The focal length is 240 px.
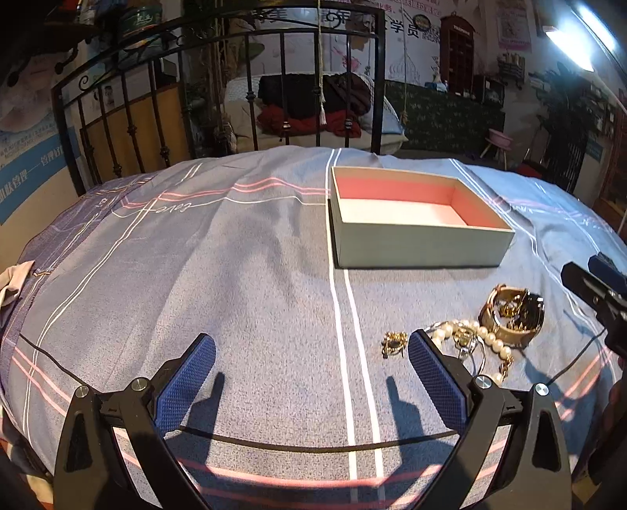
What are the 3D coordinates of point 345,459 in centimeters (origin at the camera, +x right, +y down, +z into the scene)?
(1.7, 10.2, 9.5)

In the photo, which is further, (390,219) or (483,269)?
(390,219)

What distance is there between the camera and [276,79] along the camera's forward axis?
3.887 ft

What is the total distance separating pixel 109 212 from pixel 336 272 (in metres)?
0.45

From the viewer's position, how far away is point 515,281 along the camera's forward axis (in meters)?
0.20

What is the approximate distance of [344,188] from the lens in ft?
1.06

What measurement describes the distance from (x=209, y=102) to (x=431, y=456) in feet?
7.39

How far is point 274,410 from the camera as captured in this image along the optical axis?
120 millimetres

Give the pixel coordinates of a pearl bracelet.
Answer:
(476,337)

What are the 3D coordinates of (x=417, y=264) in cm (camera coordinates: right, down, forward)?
(10.2, 0.0, 21.9)

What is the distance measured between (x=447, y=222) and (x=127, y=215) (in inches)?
20.21

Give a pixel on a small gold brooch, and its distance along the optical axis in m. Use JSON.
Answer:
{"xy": [394, 342], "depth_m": 0.157}

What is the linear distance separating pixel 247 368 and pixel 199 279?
0.10 m

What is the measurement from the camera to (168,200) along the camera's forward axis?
1.133ft

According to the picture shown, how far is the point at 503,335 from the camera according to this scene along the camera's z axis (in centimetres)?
14.1

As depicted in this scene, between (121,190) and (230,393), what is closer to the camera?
(230,393)

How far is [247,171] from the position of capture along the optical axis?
1.319 feet

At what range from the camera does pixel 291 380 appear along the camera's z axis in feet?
0.45

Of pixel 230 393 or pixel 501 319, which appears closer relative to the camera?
pixel 230 393
